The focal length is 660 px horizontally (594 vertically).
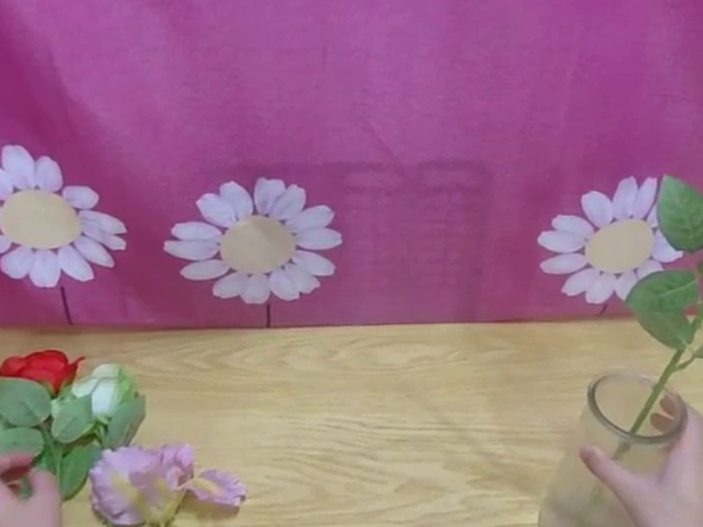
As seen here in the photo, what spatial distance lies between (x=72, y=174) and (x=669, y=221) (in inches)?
20.88

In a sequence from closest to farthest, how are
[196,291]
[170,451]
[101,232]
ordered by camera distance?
1. [170,451]
2. [101,232]
3. [196,291]

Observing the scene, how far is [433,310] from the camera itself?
2.670 feet

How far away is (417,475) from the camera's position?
2.187 ft

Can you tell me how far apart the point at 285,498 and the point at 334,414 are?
0.363ft

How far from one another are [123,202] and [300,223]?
0.179 metres

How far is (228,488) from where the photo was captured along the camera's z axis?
0.643 metres

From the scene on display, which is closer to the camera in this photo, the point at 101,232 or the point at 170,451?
the point at 170,451

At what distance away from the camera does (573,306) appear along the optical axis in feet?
2.643

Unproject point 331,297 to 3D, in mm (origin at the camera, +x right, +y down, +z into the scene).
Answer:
(-23, 42, 793)

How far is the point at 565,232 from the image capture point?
0.713m

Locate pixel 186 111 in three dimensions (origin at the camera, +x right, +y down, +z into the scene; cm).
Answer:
(-15.4, -15.7, 60.7)

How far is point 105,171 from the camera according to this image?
626mm

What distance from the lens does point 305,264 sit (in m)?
0.752

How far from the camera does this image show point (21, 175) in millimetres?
662

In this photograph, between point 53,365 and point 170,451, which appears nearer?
point 170,451

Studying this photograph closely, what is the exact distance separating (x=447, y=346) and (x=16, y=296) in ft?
1.620

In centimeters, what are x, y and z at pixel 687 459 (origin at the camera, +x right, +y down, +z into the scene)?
(22.4, 14.3, 45.6)

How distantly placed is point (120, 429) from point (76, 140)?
1.029ft

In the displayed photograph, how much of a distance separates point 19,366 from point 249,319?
0.241 meters

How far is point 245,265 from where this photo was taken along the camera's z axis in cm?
73.8

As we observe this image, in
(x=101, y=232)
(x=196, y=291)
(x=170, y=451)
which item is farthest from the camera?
(x=196, y=291)

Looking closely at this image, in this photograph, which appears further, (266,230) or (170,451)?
(266,230)
